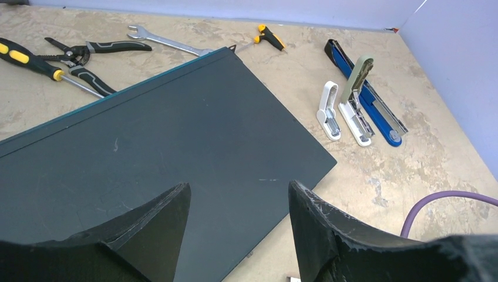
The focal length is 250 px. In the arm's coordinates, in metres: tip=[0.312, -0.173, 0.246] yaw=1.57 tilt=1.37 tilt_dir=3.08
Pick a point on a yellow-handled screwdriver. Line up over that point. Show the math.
Yellow-handled screwdriver: at (14, 54)
Going straight down, the gripper lands at: (202, 239)
Error right in the picture ~ -0.292 m
Error up in the picture ~ 0.240 m
Picture right, in the arm's axes = (cos(yaw), sin(yaw)) = (cos(1.57), sin(1.57)) = (0.001, 1.000)
Picture up, in the arm's axes = (-sin(yaw), cos(yaw)) = (-1.000, 0.001)
Move = error right * picture right + error up * picture up = -0.292 * (0.001, 1.000) + 0.240 * (-1.000, 0.001) = (-0.240, -0.292) m
Goal = tip + move = (0.312, -0.173) + (-0.240, -0.292) = (0.072, -0.465) m
Length of the move = sqrt((-0.240)**2 + (-0.292)**2) = 0.378 m
Already lined up (within 0.02 m)? 0.378 >= 0.02, so no
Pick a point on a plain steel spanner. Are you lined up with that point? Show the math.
Plain steel spanner: at (142, 34)
Going straight down, the gripper lands at: (202, 239)
Error right in the picture ~ -0.145 m
Error up in the picture ~ 0.360 m
Picture right, in the arm's axes = (cos(yaw), sin(yaw)) = (cos(1.57), sin(1.57)) = (0.001, 1.000)
Picture up, in the arm's axes = (-sin(yaw), cos(yaw)) = (-1.000, 0.001)
Move = error right * picture right + error up * picture up = -0.145 * (0.001, 1.000) + 0.360 * (-1.000, 0.001) = (-0.360, -0.145) m
Goal = tip + move = (0.312, -0.173) + (-0.360, -0.145) = (-0.048, -0.318) m
Length of the move = sqrt((-0.360)**2 + (-0.145)**2) = 0.388 m
Lined up (within 0.02 m)? 0.388 >= 0.02, so no
